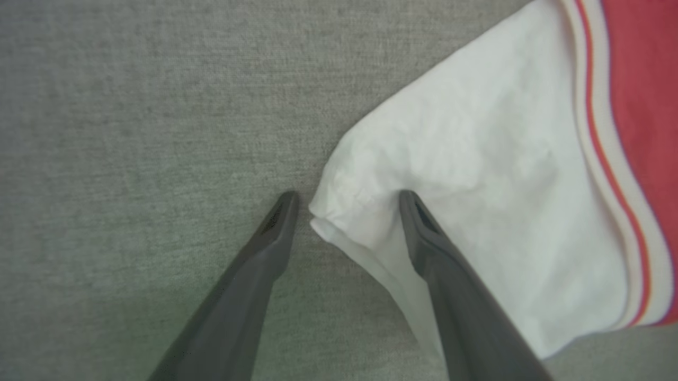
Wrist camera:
For the cuff at (476,174) versus the point at (180,139), the deeper object is the cuff at (476,174).
The distance between the camera and the point at (393,286) comes out to 103 mm.
Along the camera's viewing axis, the point at (85,89) is 76 mm out.
The distance between the camera and the point at (273,171) comes out to 89 mm.
The point at (356,269) sits 101 mm from the camera.
